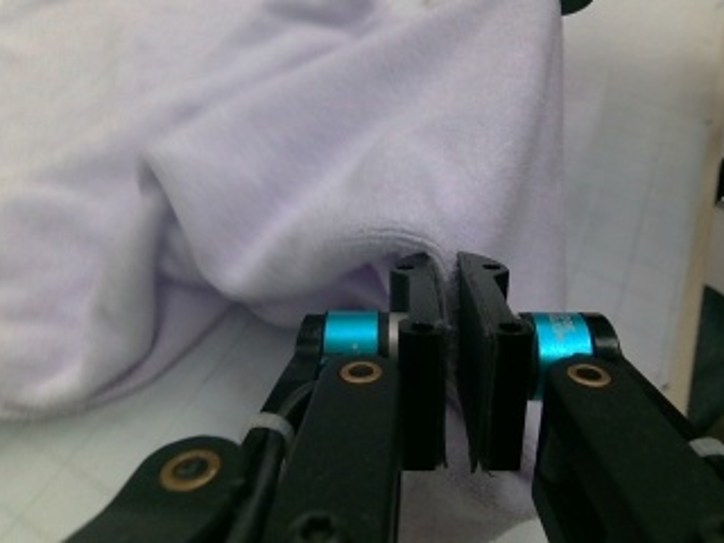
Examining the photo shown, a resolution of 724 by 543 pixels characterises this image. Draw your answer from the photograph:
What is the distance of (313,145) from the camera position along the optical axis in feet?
0.578

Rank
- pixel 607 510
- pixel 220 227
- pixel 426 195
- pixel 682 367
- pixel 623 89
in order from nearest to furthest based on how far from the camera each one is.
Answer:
pixel 607 510 → pixel 426 195 → pixel 220 227 → pixel 682 367 → pixel 623 89

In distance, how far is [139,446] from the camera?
7.28 inches

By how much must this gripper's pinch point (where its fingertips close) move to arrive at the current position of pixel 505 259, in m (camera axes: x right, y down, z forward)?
(0.027, -0.011, 0.038)

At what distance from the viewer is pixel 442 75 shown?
178 millimetres

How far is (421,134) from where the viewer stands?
0.161m

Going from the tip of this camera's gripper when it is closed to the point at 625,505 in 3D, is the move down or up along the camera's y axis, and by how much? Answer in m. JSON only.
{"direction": "down", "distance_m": 0.017}

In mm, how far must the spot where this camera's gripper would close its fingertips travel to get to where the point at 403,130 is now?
77

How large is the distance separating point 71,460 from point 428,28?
204mm

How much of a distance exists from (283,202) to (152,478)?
124 millimetres

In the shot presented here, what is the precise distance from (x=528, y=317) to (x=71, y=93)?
0.315m

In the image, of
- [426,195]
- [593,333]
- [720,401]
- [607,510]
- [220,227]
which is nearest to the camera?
[607,510]

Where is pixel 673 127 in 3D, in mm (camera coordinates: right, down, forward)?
(196, -91, 294)

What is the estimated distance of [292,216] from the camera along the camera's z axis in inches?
6.55

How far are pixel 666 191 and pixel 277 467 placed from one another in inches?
11.02

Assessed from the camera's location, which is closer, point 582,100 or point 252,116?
point 252,116

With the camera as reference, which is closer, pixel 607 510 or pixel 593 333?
pixel 607 510

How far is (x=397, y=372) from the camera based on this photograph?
7.2 cm

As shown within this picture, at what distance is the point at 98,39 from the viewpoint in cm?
33.5

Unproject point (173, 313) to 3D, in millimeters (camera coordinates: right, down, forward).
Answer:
(-75, 17, 203)

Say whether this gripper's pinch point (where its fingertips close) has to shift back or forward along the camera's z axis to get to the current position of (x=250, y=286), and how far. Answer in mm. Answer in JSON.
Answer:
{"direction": "forward", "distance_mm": 54}

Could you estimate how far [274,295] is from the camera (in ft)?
0.546

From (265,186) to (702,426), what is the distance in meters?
0.294

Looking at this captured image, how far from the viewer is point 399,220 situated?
4.84 inches

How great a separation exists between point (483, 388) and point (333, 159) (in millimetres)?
115

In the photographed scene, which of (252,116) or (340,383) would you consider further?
(252,116)

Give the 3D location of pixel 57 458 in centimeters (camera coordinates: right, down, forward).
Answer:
(-10.9, 6.7, 18.3)
